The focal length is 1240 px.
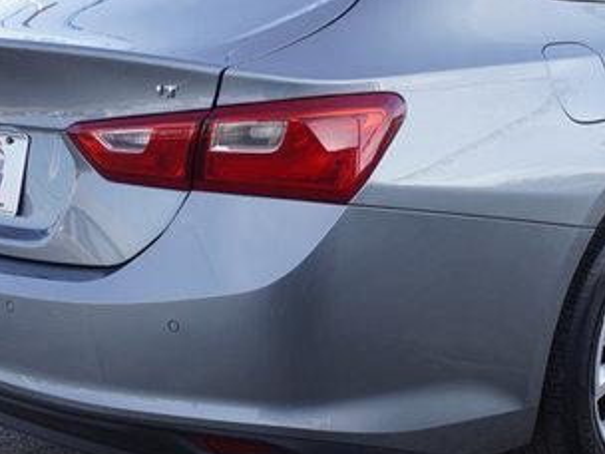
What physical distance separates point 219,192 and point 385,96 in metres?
0.35

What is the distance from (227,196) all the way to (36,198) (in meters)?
0.46

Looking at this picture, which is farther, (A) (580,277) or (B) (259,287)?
(A) (580,277)

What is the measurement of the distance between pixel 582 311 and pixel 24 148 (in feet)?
3.92

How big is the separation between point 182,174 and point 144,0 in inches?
24.8

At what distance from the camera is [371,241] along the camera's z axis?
2.26 m

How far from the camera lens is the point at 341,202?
7.31 feet

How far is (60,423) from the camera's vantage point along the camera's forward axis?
2.47 metres

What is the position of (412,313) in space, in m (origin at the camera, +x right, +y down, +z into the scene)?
(0.21, 0.16, 2.33)

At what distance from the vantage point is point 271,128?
2241mm

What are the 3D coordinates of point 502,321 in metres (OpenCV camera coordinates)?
(0.40, 0.19, 2.45)

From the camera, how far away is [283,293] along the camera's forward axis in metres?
2.21

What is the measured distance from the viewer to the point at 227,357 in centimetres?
226

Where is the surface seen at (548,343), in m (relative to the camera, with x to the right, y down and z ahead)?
(0.51, 0.24, 2.55)

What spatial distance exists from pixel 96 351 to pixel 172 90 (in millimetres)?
503

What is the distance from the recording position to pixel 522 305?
248 cm

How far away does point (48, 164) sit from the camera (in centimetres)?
247

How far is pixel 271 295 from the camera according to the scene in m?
2.21

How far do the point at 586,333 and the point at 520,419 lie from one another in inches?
9.4
